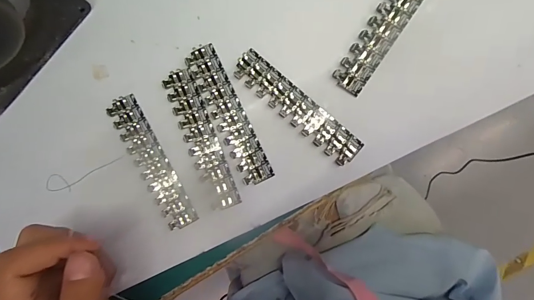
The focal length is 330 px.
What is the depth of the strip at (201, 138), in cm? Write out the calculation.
Endpoints: (174, 70), (227, 208)
Actual size: about 11.2 cm
Size in the image = sqrt((227 - 174)^2 + (208 - 70)^2) = 148 px
Depth = focal length * actual size / size in the image = 330 * 11.2 / 148 = 25.0 cm
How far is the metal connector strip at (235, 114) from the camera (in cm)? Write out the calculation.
Endpoints: (195, 47), (261, 182)
Actual size: about 11.4 cm
Size in the image = sqrt((261 - 195)^2 + (182 - 47)^2) = 150 px
Depth = focal length * actual size / size in the image = 330 * 11.4 / 150 = 25.1 cm
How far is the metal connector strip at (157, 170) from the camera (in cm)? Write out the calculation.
Endpoints: (116, 98), (186, 225)
Actual size: about 11.3 cm
Size in the image = sqrt((186 - 116)^2 + (225 - 98)^2) = 145 px
Depth = focal length * actual size / size in the image = 330 * 11.3 / 145 = 25.7 cm
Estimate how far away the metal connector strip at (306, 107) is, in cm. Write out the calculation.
Endpoints: (238, 58), (354, 157)
Actual size: about 11.3 cm
Size in the image = sqrt((354 - 238)^2 + (157 - 58)^2) = 153 px
Depth = focal length * actual size / size in the image = 330 * 11.3 / 153 = 24.4 cm
